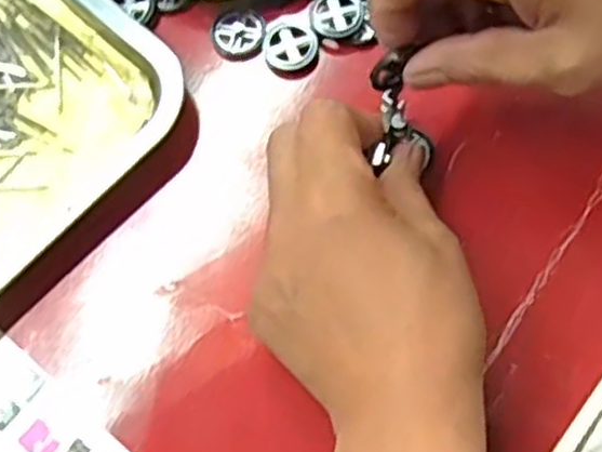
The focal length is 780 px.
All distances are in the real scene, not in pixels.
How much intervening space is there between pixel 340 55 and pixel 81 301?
172mm

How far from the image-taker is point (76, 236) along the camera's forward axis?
0.369 meters

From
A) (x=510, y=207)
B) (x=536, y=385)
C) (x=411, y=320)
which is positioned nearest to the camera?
(x=411, y=320)

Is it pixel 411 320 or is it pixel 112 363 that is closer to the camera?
pixel 411 320

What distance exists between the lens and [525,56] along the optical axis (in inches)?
11.11

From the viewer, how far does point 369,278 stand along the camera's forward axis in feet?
0.894

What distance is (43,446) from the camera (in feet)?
1.119

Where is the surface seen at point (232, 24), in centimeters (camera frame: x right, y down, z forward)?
(-3.5, -10.3, 39.7)

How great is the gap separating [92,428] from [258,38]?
0.200 m

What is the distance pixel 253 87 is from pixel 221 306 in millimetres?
114

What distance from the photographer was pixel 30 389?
0.348 metres

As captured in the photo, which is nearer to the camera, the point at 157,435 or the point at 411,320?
the point at 411,320

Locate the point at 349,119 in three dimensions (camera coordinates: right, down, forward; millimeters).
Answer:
(19, -42, 306)

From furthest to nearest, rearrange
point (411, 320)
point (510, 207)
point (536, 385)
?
1. point (510, 207)
2. point (536, 385)
3. point (411, 320)

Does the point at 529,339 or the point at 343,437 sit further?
the point at 529,339

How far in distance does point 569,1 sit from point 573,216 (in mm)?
124

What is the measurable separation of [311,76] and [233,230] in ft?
0.292

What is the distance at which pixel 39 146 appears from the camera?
0.384 m

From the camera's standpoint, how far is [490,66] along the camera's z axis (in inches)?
11.54

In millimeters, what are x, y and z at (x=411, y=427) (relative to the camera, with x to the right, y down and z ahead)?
(36, 66, 257)

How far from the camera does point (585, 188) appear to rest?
0.360 m

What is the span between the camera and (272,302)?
0.298 m

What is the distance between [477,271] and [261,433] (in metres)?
0.118
